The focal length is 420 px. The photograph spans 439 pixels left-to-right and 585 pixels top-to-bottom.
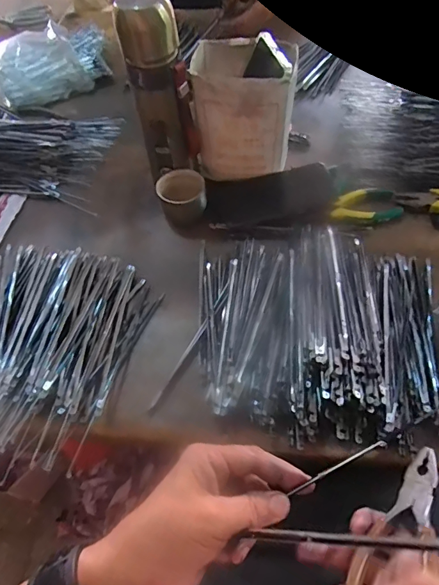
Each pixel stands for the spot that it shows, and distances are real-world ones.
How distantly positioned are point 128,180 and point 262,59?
9.68 inches

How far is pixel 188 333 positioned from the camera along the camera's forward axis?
0.487 meters

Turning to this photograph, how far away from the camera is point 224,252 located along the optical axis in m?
0.545

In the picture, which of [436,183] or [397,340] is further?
[436,183]

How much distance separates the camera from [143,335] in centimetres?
49.3

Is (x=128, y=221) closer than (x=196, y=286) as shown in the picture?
No

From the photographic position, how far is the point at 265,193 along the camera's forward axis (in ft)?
2.117

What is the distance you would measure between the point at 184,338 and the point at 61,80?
1.829 ft

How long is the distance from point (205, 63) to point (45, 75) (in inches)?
14.17

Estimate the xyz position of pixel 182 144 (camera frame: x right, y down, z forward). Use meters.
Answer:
(-0.048, -0.193, 0.557)

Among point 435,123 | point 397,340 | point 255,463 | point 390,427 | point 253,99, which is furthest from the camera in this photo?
point 435,123

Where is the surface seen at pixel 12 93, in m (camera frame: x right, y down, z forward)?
(-0.359, -0.346, 0.737)

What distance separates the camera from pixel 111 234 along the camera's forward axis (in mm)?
586

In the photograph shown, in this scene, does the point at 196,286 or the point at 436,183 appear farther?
the point at 436,183

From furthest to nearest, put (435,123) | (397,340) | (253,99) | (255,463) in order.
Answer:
(435,123) → (253,99) → (397,340) → (255,463)

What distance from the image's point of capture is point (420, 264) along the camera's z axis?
525mm

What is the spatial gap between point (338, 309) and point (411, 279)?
0.407ft

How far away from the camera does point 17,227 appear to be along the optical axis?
0.605 m

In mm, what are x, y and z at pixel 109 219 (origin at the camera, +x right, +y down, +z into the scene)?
(-154, -102, 598)

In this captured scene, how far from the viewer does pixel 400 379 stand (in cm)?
42.3

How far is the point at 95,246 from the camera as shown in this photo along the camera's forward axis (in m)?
0.576

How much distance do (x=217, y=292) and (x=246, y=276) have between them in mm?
40

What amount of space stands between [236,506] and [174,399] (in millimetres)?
191
